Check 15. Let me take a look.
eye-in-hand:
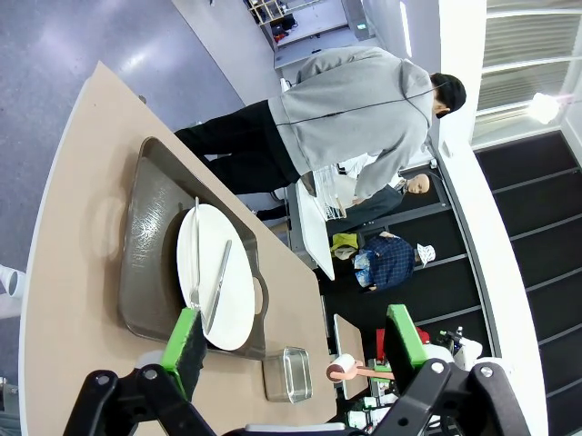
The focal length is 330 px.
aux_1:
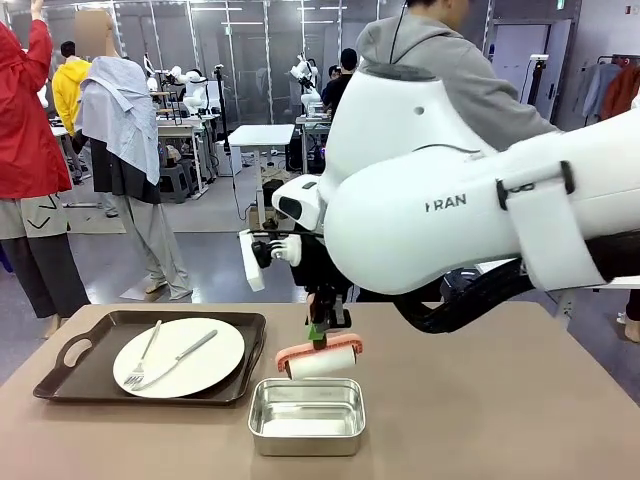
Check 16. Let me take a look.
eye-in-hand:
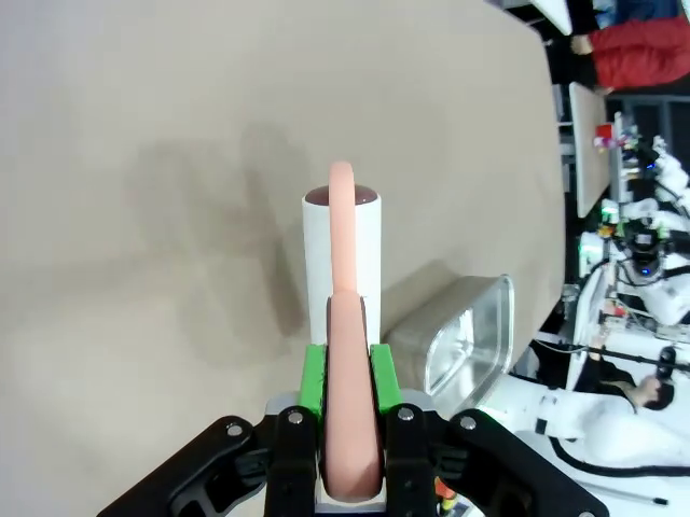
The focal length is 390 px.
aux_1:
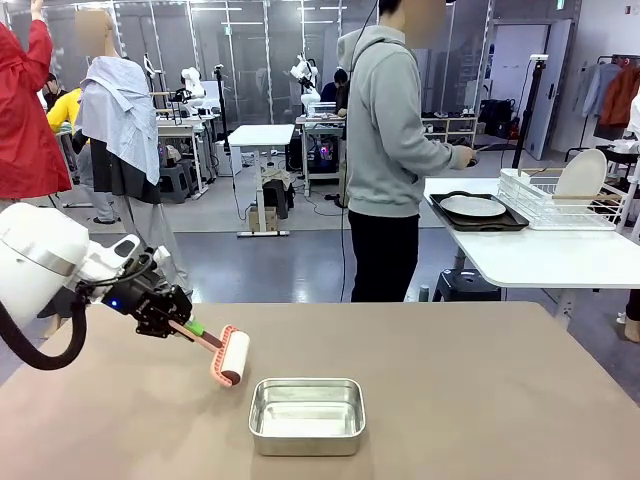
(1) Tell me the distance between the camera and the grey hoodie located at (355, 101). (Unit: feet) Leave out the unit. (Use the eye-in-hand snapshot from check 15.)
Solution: 3.8
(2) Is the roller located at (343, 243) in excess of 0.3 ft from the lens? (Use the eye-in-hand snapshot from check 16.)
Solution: yes
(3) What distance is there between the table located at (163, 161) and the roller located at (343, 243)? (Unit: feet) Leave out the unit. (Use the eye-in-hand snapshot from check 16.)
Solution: 0.4
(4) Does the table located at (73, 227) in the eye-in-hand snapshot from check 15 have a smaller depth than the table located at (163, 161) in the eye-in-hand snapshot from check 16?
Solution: no
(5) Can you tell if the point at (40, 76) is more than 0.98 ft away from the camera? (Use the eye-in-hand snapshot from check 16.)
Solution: no
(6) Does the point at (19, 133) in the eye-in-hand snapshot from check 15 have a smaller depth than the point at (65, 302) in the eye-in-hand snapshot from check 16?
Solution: no
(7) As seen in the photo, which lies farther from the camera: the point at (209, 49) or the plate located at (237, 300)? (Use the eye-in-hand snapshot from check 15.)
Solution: point at (209, 49)
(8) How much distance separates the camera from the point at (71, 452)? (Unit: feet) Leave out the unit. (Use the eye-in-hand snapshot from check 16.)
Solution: 0.5
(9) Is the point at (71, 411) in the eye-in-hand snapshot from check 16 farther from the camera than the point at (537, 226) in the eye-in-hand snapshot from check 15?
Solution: no
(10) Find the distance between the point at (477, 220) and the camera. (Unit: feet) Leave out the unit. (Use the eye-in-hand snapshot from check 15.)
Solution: 11.7
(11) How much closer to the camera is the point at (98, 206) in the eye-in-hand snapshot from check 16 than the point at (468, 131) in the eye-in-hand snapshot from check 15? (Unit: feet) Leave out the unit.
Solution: 11.1
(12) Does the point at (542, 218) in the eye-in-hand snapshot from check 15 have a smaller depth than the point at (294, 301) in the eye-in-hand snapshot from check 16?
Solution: no
